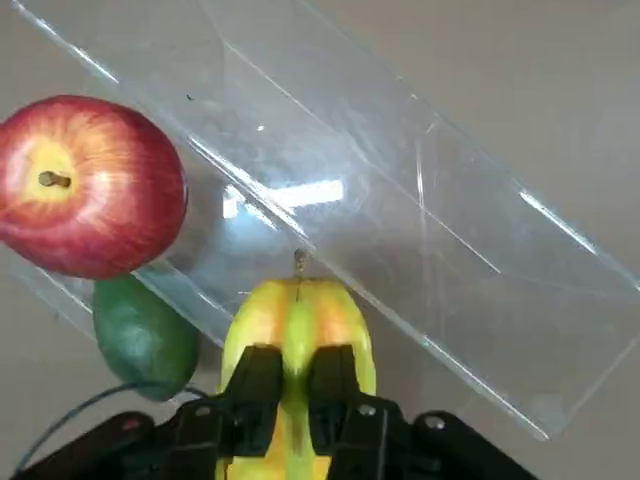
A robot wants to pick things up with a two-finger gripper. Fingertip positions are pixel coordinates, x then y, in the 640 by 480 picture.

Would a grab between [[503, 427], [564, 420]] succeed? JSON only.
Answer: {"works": true}

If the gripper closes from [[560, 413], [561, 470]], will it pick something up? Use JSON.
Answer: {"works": false, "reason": "misses"}

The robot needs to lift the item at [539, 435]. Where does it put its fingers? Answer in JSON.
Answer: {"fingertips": [[507, 429], [561, 418]]}

